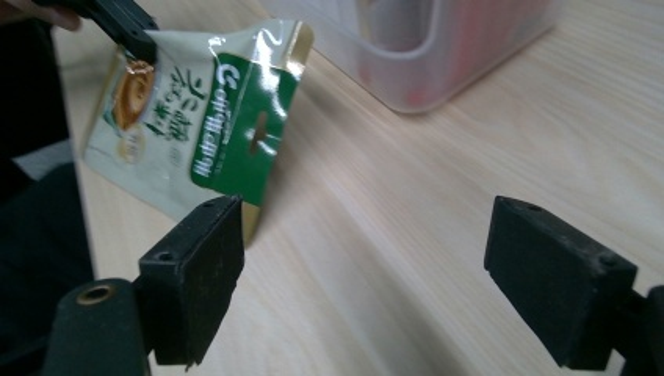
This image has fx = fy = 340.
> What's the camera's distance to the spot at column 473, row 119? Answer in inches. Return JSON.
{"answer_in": 7.6}
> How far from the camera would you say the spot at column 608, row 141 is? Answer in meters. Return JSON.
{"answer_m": 0.167}
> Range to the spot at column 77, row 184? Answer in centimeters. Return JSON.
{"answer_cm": 30.2}
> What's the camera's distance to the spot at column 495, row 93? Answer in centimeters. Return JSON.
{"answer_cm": 20.0}
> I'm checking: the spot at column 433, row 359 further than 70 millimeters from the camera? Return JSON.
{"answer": true}
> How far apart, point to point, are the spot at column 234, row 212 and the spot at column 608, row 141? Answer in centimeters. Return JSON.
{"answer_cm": 18.3}
